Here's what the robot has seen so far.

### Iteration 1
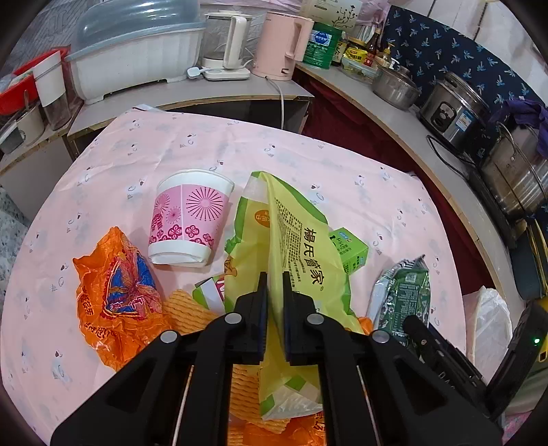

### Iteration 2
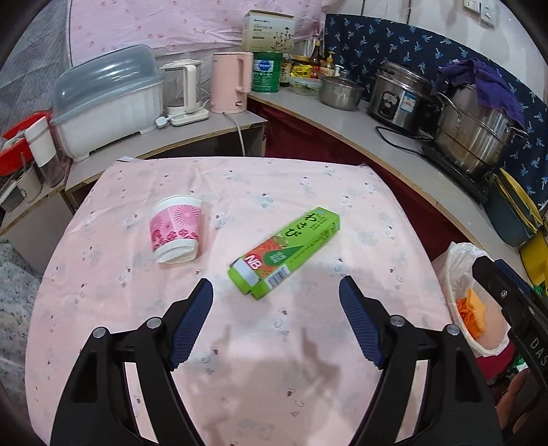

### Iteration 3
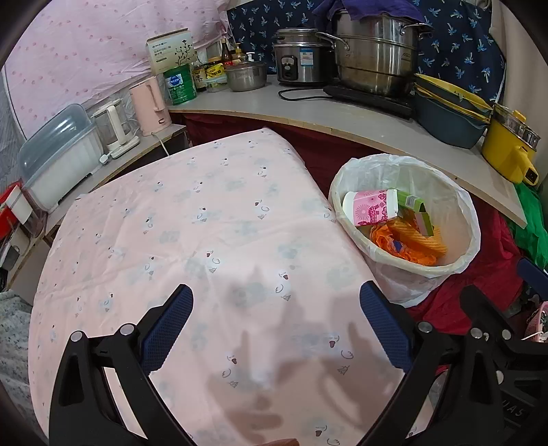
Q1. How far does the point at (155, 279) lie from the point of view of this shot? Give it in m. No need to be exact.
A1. About 0.24 m.

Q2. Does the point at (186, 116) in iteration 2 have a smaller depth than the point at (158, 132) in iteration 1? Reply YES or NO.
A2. NO.

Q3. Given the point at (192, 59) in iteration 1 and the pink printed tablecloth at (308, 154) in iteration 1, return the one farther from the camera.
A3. The point at (192, 59) in iteration 1.

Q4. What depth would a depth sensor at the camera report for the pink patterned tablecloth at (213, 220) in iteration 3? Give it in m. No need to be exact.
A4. About 0.30 m.

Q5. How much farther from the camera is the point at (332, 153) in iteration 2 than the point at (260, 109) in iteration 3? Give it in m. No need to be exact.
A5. 0.09 m.

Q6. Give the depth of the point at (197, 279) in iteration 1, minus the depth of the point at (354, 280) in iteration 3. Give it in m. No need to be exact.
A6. -0.03 m.

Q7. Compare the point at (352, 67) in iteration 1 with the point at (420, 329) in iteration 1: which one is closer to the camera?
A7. The point at (420, 329) in iteration 1.

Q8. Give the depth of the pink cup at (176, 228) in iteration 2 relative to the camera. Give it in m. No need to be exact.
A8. About 0.24 m.

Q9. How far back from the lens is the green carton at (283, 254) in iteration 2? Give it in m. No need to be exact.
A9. About 0.26 m.

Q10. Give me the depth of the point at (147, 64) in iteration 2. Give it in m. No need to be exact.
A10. About 0.44 m.

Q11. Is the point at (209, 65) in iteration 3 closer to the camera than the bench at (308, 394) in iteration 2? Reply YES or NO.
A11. NO.

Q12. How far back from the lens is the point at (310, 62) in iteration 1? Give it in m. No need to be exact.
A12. About 0.61 m.

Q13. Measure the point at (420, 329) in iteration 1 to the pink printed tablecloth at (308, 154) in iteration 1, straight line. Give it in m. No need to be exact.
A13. About 0.28 m.

